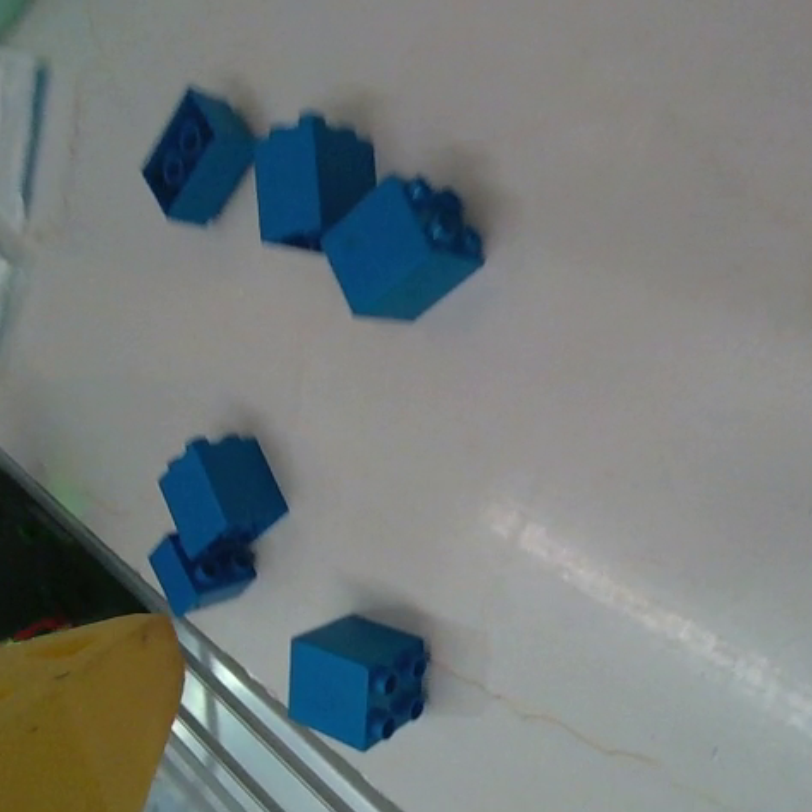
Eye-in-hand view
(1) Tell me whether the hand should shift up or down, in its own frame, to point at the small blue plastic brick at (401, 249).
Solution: up
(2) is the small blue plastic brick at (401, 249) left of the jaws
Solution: Yes
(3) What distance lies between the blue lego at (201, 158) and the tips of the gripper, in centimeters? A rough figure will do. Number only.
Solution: 26
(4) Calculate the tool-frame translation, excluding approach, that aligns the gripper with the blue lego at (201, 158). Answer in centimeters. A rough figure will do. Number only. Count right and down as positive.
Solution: (-13, -4)
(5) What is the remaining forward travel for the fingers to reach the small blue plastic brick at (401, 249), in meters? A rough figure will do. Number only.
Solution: 0.15
